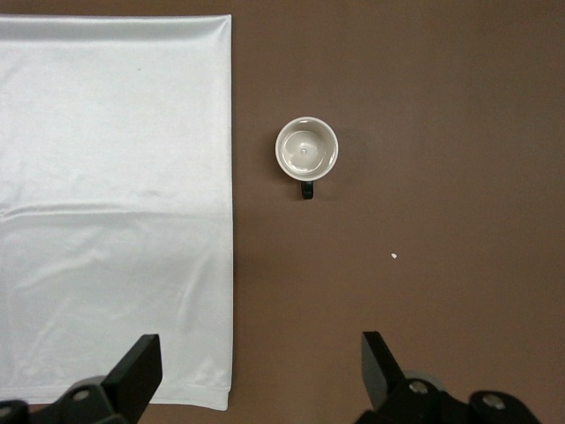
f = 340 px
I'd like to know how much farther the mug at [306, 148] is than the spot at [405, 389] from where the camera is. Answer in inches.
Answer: 19.0
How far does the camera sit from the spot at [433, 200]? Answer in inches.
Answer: 23.7
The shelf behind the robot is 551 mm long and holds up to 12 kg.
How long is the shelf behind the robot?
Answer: The shelf behind the robot is 551 mm long.
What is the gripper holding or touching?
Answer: It isn't holding anything.
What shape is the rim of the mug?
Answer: The rim of the mug is round.
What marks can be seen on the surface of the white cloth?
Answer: The white cloth has creases and soft wrinkles across it.
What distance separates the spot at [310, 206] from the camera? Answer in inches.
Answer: 23.9
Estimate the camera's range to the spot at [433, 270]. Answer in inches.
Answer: 24.3
